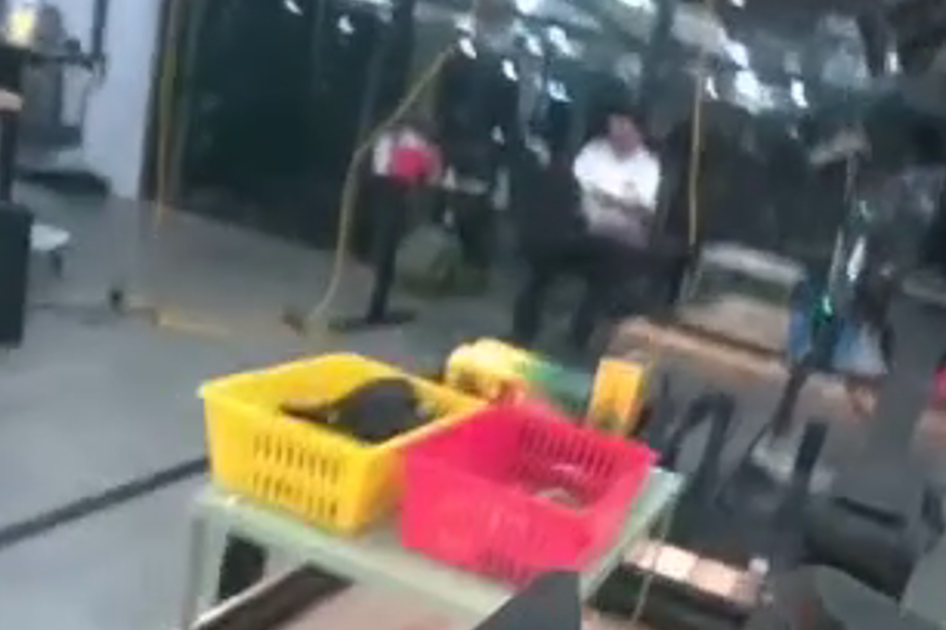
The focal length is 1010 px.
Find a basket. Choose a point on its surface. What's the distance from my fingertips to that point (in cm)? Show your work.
Where the fingertips would meet: pixel (699, 595), depth: about 11.0 cm
Basket: pixel (295, 467), depth: about 53.8 cm
Ahead = object depth - fingertip depth = 53.8 - 11.0 = 42.8 cm
Right of the fingertips: about -17.7 cm
Down from the fingertips: about 0.7 cm
Total distance = sqrt(ahead^2 + right^2 + down^2) = sqrt(42.8^2 + (-17.7)^2 + 0.7^2) = 46.3 cm
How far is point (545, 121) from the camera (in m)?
4.534
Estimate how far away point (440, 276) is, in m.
4.787
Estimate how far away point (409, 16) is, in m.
4.525
